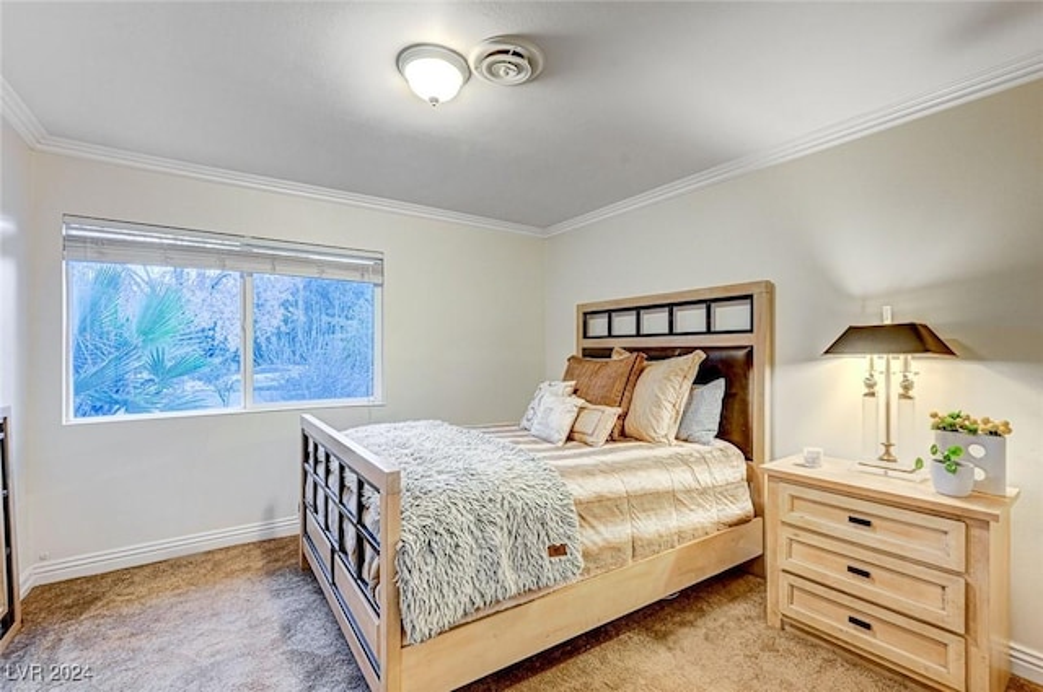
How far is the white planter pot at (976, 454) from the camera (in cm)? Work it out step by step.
Endpoints: (933, 441), (1006, 441)
Actual size ~ 27.8 cm
Size in the image = 1006 - 933 = 73 px
Focal length ~ 490 px
Distance from the camera = focal length * actual size / size in the image = 490 * 27.8 / 73 = 186.6 cm
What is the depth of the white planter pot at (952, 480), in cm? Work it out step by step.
Endpoints: (930, 478), (975, 478)
Actual size ~ 16.6 cm
Size in the image = 975 - 930 = 45 px
Distance from the camera = focal length * actual size / size in the image = 490 * 16.6 / 45 = 180.8 cm
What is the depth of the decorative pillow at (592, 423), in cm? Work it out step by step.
Endpoints: (601, 405), (588, 446)
Actual size ~ 24.6 cm
Size in the image = sqrt((601 - 588)**2 + (446 - 405)**2) = 43 px
Distance from the camera = focal length * actual size / size in the image = 490 * 24.6 / 43 = 280.3 cm
